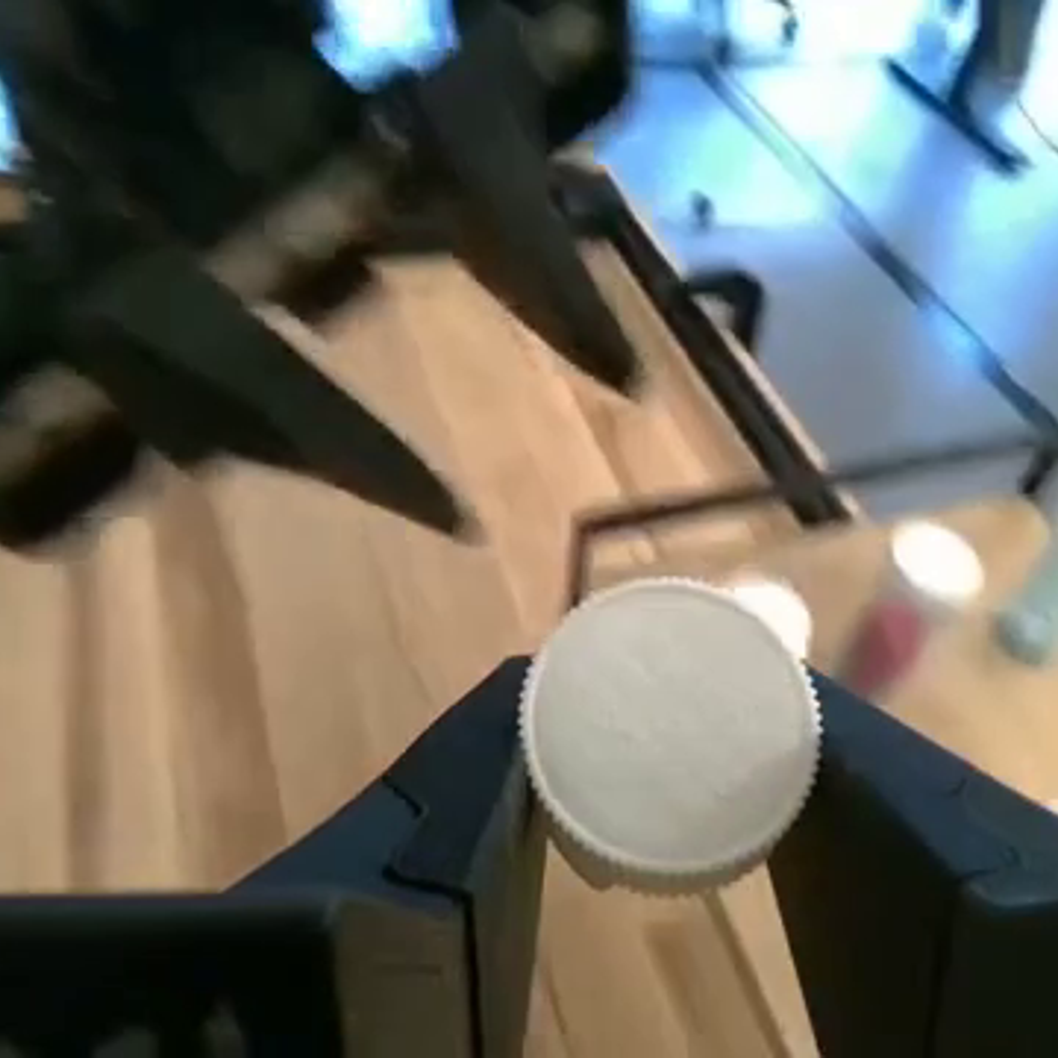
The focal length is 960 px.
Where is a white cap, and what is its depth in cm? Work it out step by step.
Pixel: (668, 700)
Opposite edges: (670, 580), (670, 891)
Size in the image = 891 - 580 = 311 px
True size ~ 2.7 cm
Distance from the camera = focal length * true size / size in the image = 960 * 2.7 / 311 = 8.3 cm
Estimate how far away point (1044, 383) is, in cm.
215.0
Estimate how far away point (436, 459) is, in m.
0.584
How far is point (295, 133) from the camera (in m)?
0.218
